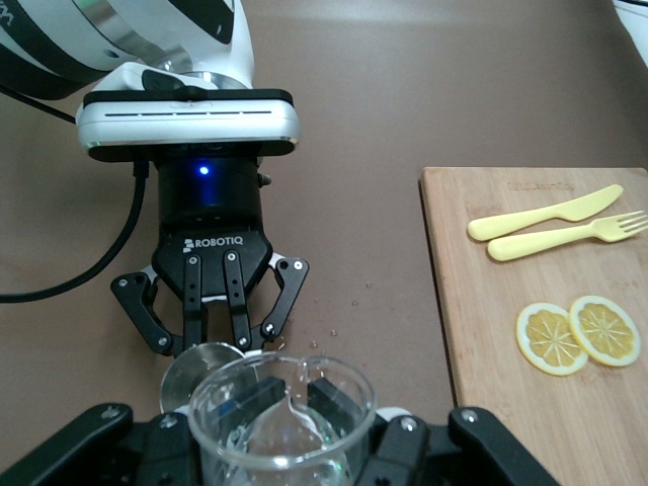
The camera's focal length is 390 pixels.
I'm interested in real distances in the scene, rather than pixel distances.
range the spot at (67, 85) to the spot at (203, 384): 272 mm
the spot at (288, 377) to the spot at (474, 341) dist: 227 mm
the spot at (203, 384) z distance from camera: 118 mm
